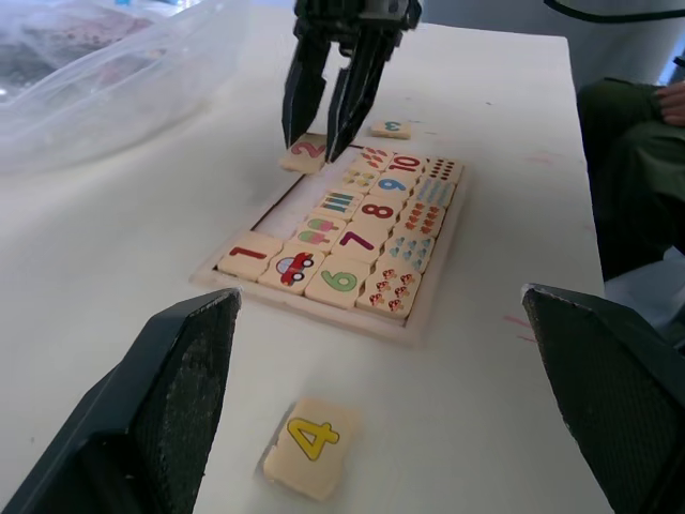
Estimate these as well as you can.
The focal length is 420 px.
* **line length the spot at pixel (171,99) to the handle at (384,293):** No handle visible
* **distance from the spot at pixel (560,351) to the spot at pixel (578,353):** 0.007 meters
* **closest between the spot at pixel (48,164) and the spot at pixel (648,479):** The spot at pixel (648,479)
